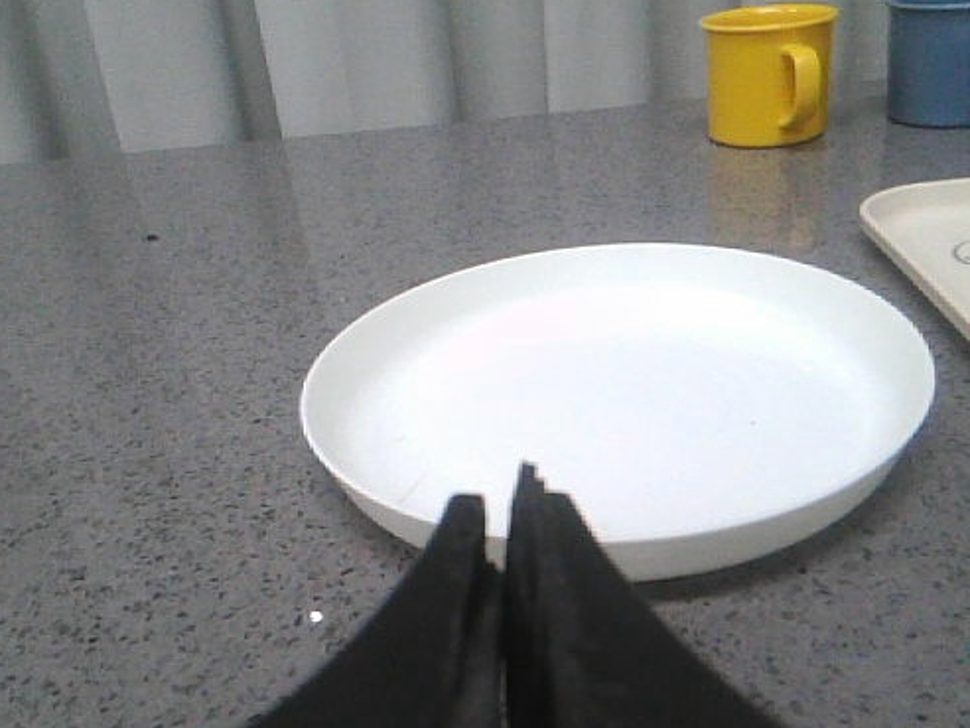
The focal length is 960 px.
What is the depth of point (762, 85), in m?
0.53
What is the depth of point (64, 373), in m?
0.37
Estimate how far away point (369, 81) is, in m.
0.68
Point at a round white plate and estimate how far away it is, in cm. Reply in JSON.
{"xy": [623, 387], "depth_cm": 31.4}
